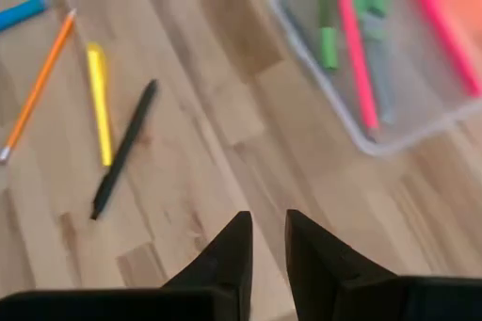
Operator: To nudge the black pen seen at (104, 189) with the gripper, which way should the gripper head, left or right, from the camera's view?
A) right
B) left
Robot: B) left
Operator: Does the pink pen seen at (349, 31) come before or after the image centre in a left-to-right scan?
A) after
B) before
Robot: A) after
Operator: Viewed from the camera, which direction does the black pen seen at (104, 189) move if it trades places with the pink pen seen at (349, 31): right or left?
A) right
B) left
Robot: A) right
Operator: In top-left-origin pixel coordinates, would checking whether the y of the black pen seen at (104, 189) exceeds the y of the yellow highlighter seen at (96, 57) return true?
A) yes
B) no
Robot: A) yes
